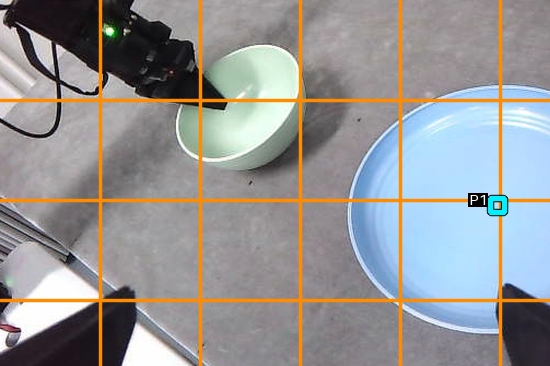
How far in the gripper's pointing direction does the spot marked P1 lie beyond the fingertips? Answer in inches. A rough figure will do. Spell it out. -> nine inches
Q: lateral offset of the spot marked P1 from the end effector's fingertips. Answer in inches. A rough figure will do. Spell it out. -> five inches to the right
